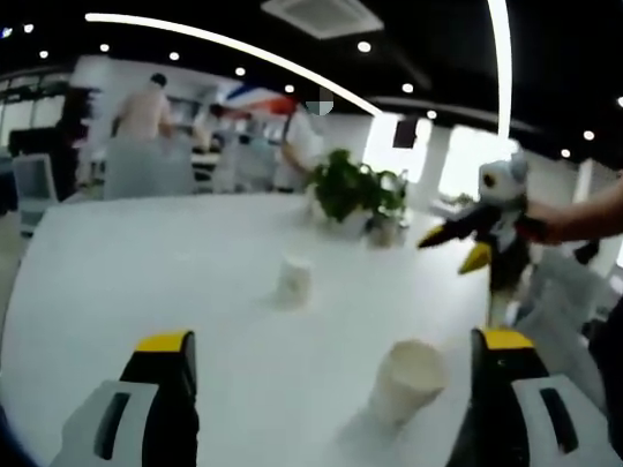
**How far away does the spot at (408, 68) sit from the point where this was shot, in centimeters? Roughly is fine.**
314 cm

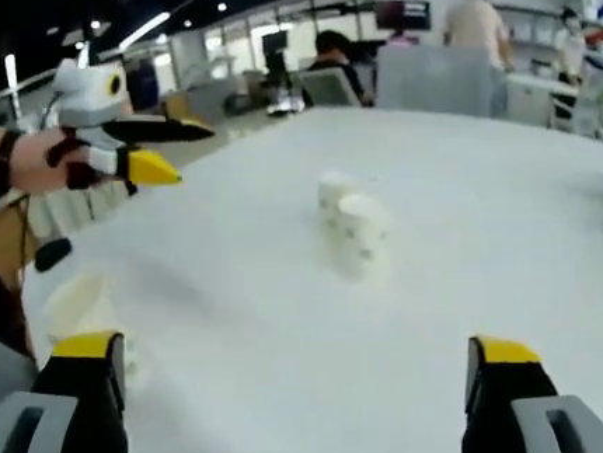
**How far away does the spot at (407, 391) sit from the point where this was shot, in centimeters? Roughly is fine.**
20 cm

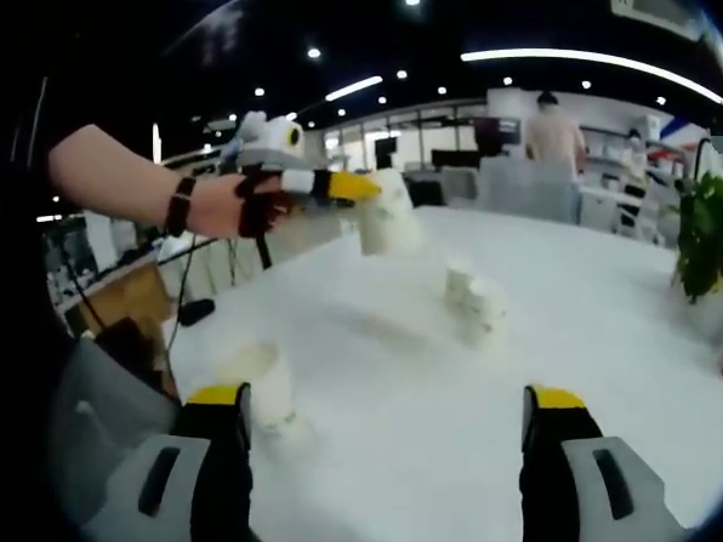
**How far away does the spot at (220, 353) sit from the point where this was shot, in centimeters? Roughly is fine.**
37 cm

